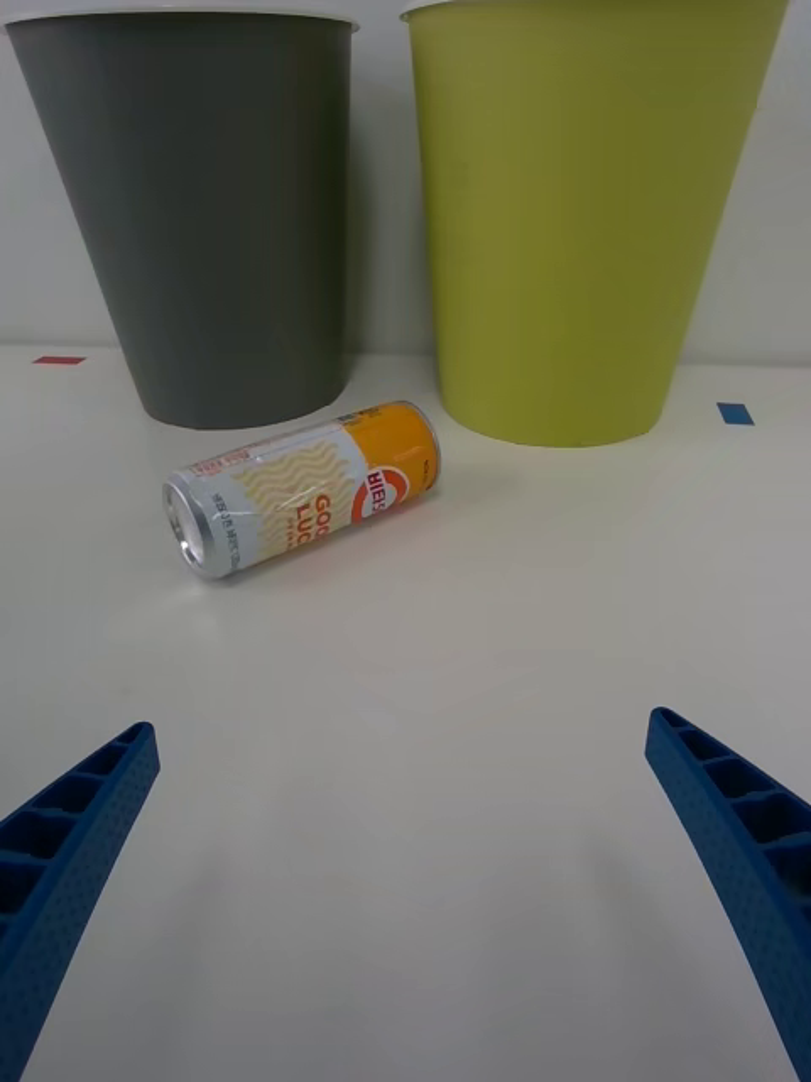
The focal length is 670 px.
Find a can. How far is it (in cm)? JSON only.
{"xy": [261, 501], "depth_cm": 29.6}
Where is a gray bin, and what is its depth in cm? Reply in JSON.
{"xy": [210, 193], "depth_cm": 37.1}
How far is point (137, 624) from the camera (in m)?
0.288
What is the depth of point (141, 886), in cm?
19.1
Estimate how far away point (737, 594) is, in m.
0.296
